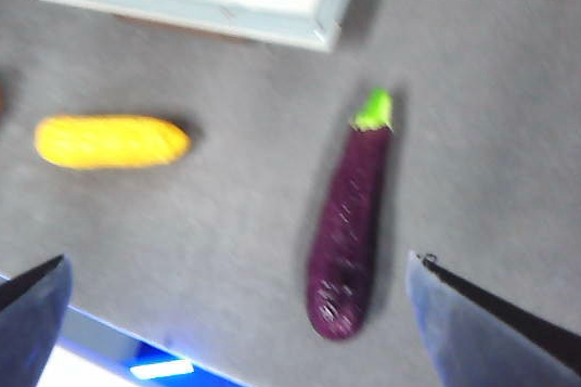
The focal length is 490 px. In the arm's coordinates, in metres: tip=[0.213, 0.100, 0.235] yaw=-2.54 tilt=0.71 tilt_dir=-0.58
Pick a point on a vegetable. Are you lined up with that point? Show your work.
Vegetable: at (341, 258)
Going straight down, the gripper lands at: (334, 293)
Offset right in the image ≈ 0.005 m
Offset up in the image ≈ 0.022 m
Image right, in the arm's axes = (cos(yaw), sin(yaw)) = (cos(-2.54), sin(-2.54)) = (-0.824, -0.566)
Image up, in the arm's axes = (-sin(yaw), cos(yaw)) = (0.566, -0.824)
Move = offset right · image right + offset up · image up = 0.005 · (-0.824, -0.566) + 0.022 · (0.566, -0.824) = (0.008, -0.021) m
New position = tip + move = (0.213, 0.100) + (0.008, -0.021) = (0.221, 0.079) m
Length of the move = √(0.008² + (-0.021)²) = 0.022 m
Lined up (within 0.02 m)? 0.022 ≥ 0.02, so no
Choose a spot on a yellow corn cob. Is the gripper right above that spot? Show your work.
Yellow corn cob: at (69, 141)
Going straight down, the gripper lands at: (334, 293)
Offset right in the image ≈ -0.208 m
Offset up in the image ≈ 0.118 m
Image right, in the arm's axes = (cos(yaw), sin(yaw)) = (cos(-2.54), sin(-2.54)) = (-0.824, -0.566)
Image up, in the arm's axes = (-sin(yaw), cos(yaw)) = (0.566, -0.824)
Move = offset right · image right + offset up · image up = -0.208 · (-0.824, -0.566) + 0.118 · (0.566, -0.824) = (0.238, 0.020) m
New position = tip + move = (0.213, 0.100) + (0.238, 0.020) = (0.451, 0.120) m
Length of the move = √(0.238² + 0.020²) = 0.239 m
Lined up (within 0.02 m)? 0.239 ≥ 0.02, so no
